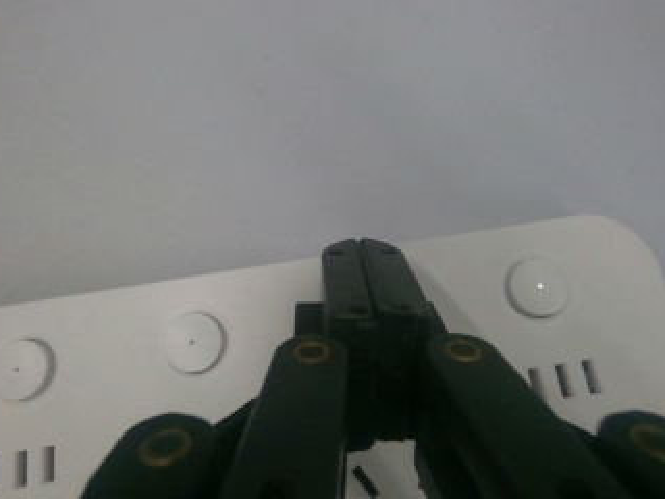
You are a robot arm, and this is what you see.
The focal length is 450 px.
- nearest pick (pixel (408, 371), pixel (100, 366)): Pixel (408, 371).
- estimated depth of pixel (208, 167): 15.3 cm.
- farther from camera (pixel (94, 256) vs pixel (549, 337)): Pixel (94, 256).
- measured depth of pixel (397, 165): 15.5 cm.
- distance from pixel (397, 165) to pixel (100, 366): 10.8 cm.
